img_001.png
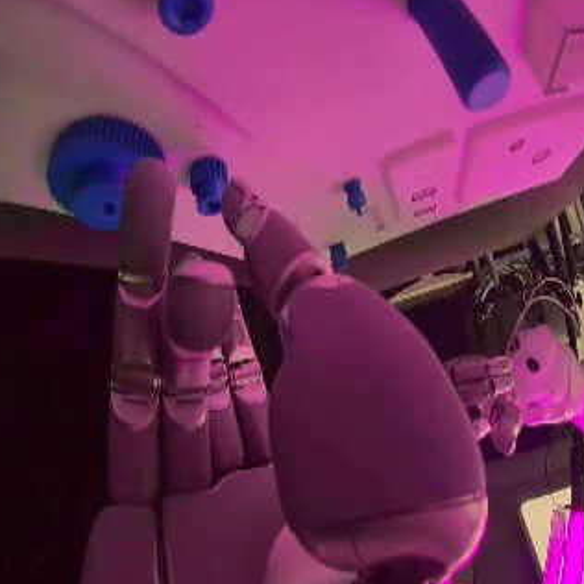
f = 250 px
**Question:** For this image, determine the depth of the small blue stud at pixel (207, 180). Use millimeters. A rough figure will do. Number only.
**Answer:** 118

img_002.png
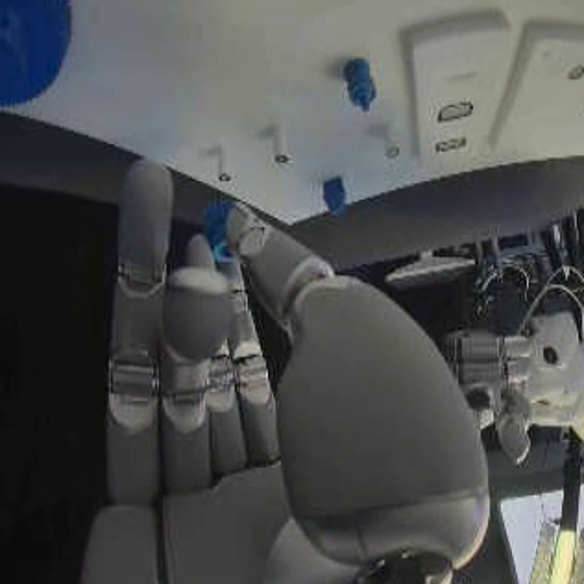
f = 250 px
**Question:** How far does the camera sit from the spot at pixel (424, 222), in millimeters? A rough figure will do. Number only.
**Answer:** 353

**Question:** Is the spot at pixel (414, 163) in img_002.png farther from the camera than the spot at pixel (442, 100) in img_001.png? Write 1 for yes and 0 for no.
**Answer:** 1

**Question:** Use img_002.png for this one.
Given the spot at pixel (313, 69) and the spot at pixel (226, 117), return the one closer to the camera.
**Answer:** spot at pixel (313, 69)

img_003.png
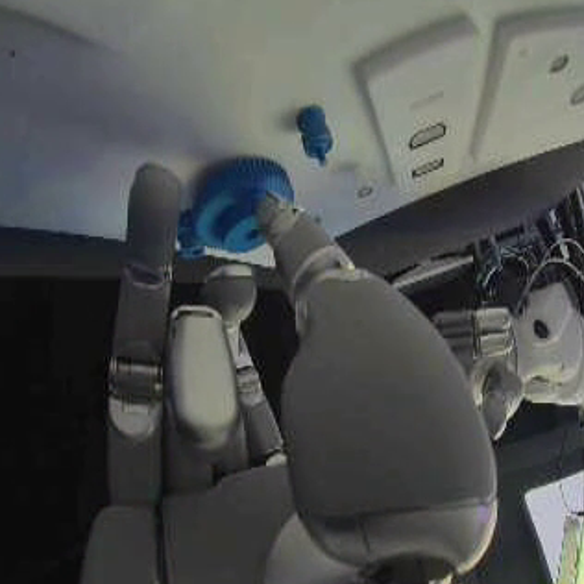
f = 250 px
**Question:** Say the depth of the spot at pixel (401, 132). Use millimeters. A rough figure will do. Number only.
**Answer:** 116

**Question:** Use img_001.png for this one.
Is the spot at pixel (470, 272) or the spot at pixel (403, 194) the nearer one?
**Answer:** spot at pixel (403, 194)

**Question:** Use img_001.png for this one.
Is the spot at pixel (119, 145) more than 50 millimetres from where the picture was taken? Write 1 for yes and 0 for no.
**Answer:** 1

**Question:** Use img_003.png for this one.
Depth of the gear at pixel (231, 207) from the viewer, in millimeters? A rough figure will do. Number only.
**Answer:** 128

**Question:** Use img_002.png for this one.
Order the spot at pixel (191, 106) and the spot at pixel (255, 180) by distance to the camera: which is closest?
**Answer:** spot at pixel (191, 106)

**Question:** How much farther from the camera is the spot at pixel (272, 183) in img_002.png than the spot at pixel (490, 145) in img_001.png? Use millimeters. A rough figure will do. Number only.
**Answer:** 77

